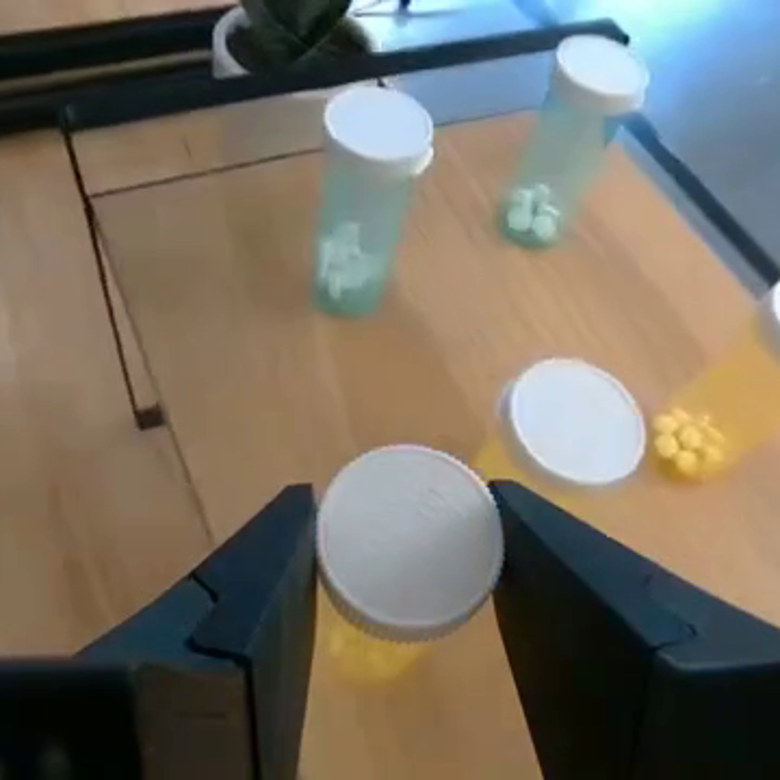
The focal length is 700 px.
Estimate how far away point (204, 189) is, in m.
0.231
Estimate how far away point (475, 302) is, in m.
0.219
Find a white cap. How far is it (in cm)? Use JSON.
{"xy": [408, 531], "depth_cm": 9.6}
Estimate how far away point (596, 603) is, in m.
0.068
